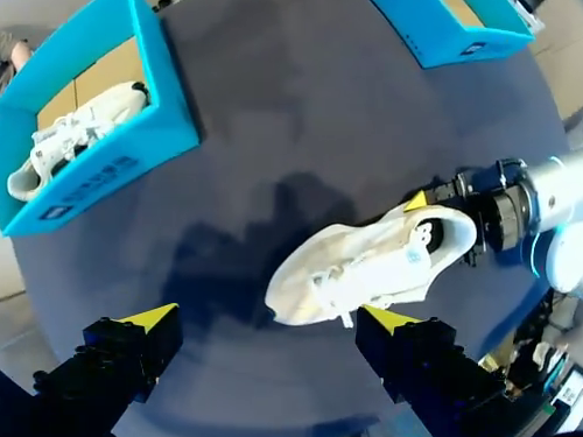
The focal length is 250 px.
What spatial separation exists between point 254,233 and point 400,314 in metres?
0.27

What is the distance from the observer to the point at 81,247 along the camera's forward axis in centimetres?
32.5

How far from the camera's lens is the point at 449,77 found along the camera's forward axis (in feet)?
1.14

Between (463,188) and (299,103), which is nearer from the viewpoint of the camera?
(463,188)

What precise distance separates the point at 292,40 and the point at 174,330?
0.42 meters

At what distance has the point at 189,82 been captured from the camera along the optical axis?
323mm

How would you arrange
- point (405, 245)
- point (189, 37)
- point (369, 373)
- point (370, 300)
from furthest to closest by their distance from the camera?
1. point (369, 373)
2. point (189, 37)
3. point (370, 300)
4. point (405, 245)

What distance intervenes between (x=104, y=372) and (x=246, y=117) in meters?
0.35

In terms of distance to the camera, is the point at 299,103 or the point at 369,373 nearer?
the point at 299,103

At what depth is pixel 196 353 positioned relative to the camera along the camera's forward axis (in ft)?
1.14

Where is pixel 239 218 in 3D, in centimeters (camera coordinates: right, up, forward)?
(-7.2, 0.0, 34.0)

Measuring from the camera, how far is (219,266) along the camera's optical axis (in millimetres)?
342

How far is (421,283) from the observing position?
255 millimetres

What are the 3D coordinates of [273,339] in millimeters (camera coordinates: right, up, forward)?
(-25, -190, 352)

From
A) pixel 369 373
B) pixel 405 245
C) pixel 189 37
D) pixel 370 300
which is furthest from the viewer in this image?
pixel 369 373

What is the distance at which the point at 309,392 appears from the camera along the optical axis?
362 millimetres

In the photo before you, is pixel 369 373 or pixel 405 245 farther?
pixel 369 373

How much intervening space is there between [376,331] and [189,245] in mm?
309

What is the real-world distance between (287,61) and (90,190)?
1.178 feet

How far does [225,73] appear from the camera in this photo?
1.070ft

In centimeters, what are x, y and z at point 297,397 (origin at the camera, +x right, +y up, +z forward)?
(1.9, -32.5, 36.1)

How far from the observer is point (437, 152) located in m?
0.35

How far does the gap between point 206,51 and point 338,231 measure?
35.3 centimetres
